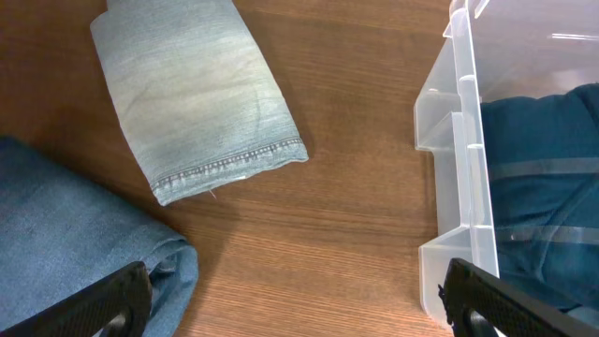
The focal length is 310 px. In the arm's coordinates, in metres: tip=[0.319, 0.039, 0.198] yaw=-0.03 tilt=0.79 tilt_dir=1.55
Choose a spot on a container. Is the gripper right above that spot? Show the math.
Container: pixel (520, 48)
Spot straight below the gripper: (300, 276)
Error right in the image ≈ 0.203 m
Error up in the image ≈ 0.200 m
Image right, in the arm's axes = (cos(yaw), sin(yaw)) = (cos(-0.03), sin(-0.03)) = (1.000, -0.030)
Image up, in the arm's axes = (-sin(yaw), cos(yaw)) = (0.030, 1.000)
Move = error right · image right + error up · image up = 0.203 · (1.000, -0.030) + 0.200 · (0.030, 1.000) = (0.209, 0.194) m
Goal = tip + move = (0.319, 0.039) + (0.209, 0.194) = (0.528, 0.233) m
Distance to move = √(0.209² + 0.194²) = 0.285 m
Lined up (within 0.02 m)? 0.285 ≥ 0.02, so no
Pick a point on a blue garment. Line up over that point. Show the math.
Blue garment: pixel (76, 233)
Spot straight below the gripper: (300, 276)
Error right in the image ≈ -0.184 m
Error up in the image ≈ 0.032 m
Image right, in the arm's axes = (cos(yaw), sin(yaw)) = (cos(-0.03), sin(-0.03)) = (1.000, -0.030)
Image up, in the arm's axes = (-sin(yaw), cos(yaw)) = (0.030, 1.000)
Move = error right · image right + error up · image up = -0.184 · (1.000, -0.030) + 0.032 · (0.030, 1.000) = (-0.183, 0.038) m
Goal = tip + move = (0.319, 0.039) + (-0.183, 0.038) = (0.136, 0.077) m
Distance to move = √((-0.183)² + 0.038²) = 0.187 m
Lined up already (within 0.02 m)? 0.187 ≥ 0.02, so no
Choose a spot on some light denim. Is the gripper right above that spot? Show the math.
Light denim: pixel (209, 127)
Spot straight below the gripper: (300, 276)
Error right in the image ≈ -0.089 m
Error up in the image ≈ 0.135 m
Image right, in the arm's axes = (cos(yaw), sin(yaw)) = (cos(-0.03), sin(-0.03)) = (1.000, -0.030)
Image up, in the arm's axes = (-sin(yaw), cos(yaw)) = (0.030, 1.000)
Move = error right · image right + error up · image up = -0.089 · (1.000, -0.030) + 0.135 · (0.030, 1.000) = (-0.085, 0.138) m
Goal = tip + move = (0.319, 0.039) + (-0.085, 0.138) = (0.234, 0.177) m
Distance to move = √((-0.085)² + 0.138²) = 0.162 m
Lined up (within 0.02 m)? 0.162 ≥ 0.02, so no
